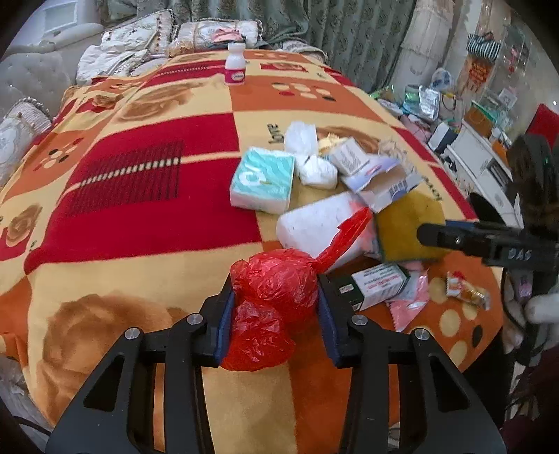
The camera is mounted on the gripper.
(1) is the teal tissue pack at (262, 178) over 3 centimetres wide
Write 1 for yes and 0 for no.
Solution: 1
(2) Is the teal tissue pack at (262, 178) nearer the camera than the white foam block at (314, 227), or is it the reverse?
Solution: The closer one is the white foam block.
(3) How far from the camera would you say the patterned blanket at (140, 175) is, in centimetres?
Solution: Roughly 23.6 centimetres from the viewpoint.
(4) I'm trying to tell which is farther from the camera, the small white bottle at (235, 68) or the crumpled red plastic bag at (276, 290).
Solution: The small white bottle is more distant.
